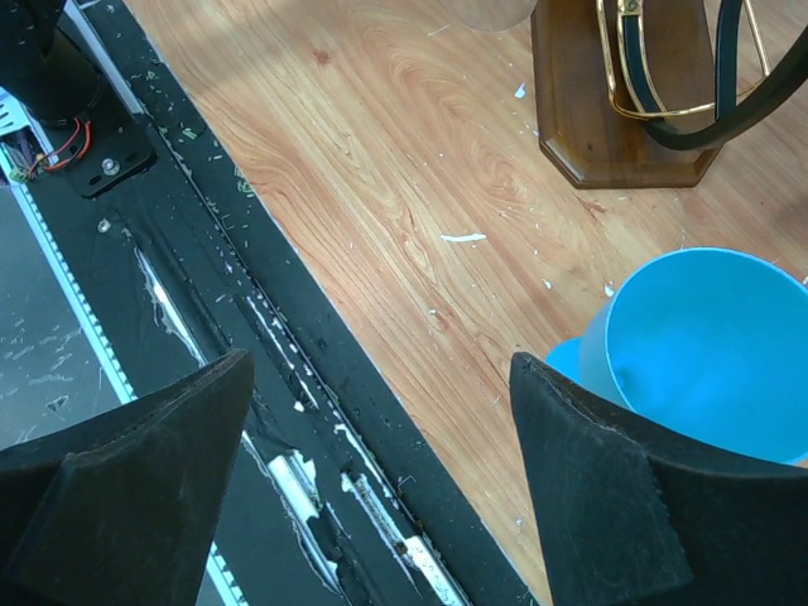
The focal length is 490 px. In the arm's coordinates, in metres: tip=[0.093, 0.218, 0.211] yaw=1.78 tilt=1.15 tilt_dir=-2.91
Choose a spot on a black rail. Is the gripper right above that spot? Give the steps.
Black rail: at (191, 291)
Where the gripper would land: (410, 408)
Offset right in the image ≈ -0.169 m
Offset up in the image ≈ 0.090 m
Image right, in the arm's axes = (cos(yaw), sin(yaw)) = (cos(1.78), sin(1.78)) = (-0.208, 0.978)
Image up, in the arm's axes = (-sin(yaw), cos(yaw)) = (-0.978, -0.208)
Move = offset right × image right + offset up × image up = -0.169 × (-0.208, 0.978) + 0.090 × (-0.978, -0.208) = (-0.053, -0.184) m
Target = tip + move = (0.093, 0.218) + (-0.053, -0.184) = (0.040, 0.034) m
Length of the move = √((-0.053)² + (-0.184)²) = 0.191 m
Lined up (within 0.02 m)? 0.191 ≥ 0.02, so no
